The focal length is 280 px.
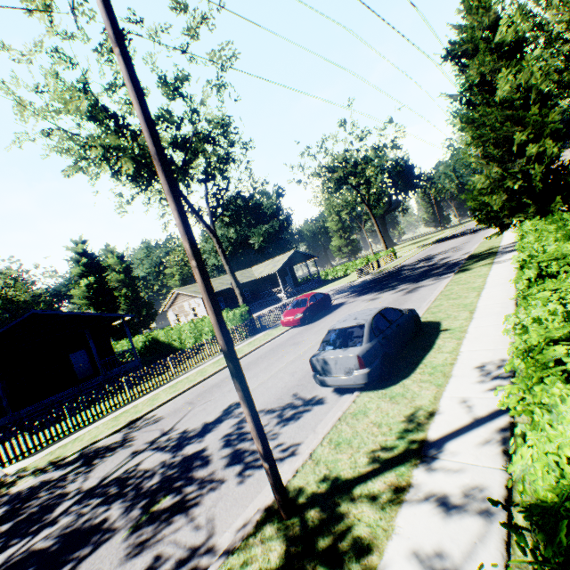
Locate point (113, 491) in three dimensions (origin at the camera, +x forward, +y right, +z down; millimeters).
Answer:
(6789, -4084, 4911)

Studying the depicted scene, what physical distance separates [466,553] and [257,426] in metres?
2.70

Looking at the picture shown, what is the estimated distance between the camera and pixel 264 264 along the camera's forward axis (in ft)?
158

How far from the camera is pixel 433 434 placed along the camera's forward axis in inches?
193

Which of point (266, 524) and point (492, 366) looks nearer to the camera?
point (266, 524)

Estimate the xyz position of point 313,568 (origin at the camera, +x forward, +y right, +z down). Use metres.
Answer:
(3.41, 0.34, 3.39)

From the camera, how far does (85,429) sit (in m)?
12.2

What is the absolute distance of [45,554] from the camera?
542cm

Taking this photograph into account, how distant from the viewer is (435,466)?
167 inches

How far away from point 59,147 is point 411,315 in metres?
23.9

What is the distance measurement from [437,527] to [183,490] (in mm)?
4866

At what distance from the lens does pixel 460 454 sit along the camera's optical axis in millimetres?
4301

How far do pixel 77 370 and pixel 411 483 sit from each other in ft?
89.7

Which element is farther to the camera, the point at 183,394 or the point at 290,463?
the point at 183,394

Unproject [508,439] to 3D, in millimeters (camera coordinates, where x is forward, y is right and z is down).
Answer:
(4266, 3353, 2313)

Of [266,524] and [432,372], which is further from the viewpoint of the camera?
[432,372]

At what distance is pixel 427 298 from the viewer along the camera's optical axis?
14.5 metres

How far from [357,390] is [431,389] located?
179 centimetres

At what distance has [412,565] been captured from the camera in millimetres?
3086

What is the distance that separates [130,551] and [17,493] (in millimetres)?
6681

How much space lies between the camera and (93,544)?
17.2 feet

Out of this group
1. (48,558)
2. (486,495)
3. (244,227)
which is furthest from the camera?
(244,227)

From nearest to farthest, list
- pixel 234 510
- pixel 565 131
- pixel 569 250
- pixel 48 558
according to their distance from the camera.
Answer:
pixel 234 510 < pixel 48 558 < pixel 569 250 < pixel 565 131
